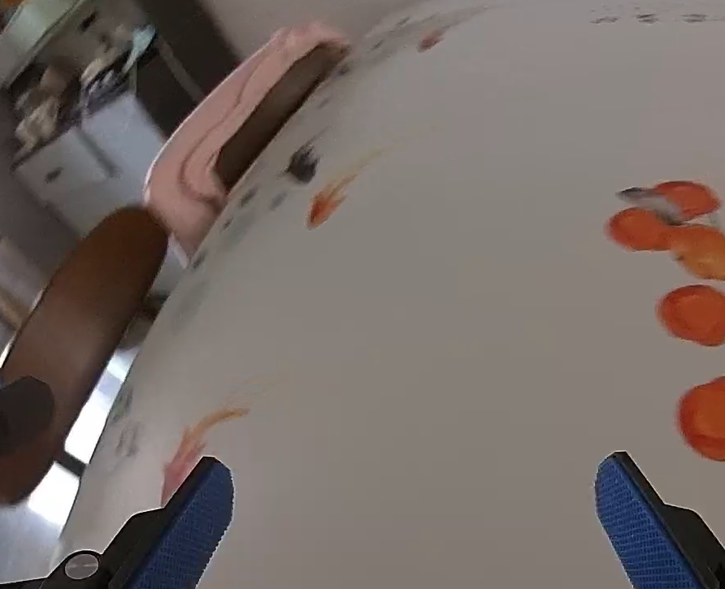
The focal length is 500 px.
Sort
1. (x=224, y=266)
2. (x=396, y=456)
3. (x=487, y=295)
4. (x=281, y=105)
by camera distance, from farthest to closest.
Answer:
(x=281, y=105) > (x=224, y=266) > (x=487, y=295) > (x=396, y=456)

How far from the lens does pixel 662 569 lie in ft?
0.229

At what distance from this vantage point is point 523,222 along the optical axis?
15.53 inches

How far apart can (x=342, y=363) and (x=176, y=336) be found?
0.229 meters

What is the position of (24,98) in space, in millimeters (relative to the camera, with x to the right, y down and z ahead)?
(-1258, -736, 1421)

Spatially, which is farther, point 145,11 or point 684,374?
point 145,11

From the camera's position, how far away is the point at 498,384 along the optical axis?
311 mm

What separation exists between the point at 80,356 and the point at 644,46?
2.791 ft

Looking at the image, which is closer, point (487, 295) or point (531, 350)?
point (531, 350)

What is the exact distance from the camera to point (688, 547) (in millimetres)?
66

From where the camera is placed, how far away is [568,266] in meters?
0.347

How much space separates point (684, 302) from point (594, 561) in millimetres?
182

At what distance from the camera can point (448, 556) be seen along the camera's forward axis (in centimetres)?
25.4

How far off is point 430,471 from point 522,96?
1.421ft

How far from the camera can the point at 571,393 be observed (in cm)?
28.4

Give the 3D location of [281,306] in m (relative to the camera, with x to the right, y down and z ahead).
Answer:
(-0.075, 0.011, 0.460)

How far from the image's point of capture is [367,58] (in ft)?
2.618

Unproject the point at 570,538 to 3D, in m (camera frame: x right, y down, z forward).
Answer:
(0.111, 0.132, 0.229)

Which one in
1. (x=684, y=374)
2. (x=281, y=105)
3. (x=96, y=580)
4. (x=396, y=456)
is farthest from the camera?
(x=281, y=105)

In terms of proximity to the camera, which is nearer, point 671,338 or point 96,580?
point 96,580

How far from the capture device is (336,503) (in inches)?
12.13

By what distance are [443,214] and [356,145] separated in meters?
0.207

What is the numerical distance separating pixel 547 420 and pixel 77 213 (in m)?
1.800
